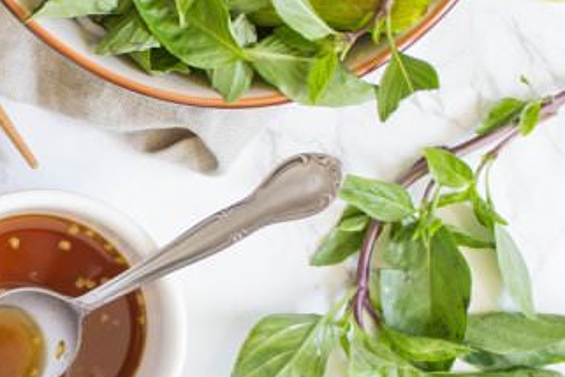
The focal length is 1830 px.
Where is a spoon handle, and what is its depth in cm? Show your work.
Pixel: (231, 224)
Opposite edges: (76, 309), (337, 164)
Apparent size = √((337 - 76)² + (309 - 164)²) = 299 px
Physical size ≈ 9.5 cm
Depth = focal length · physical size / apparent size = 1830 · 9.5 / 299 = 58.1 cm
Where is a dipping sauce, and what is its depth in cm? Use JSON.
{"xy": [43, 268], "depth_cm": 62.0}
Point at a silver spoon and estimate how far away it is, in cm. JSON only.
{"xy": [187, 249], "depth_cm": 58.9}
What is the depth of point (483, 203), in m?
0.633
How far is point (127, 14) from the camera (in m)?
0.572
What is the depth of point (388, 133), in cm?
64.2
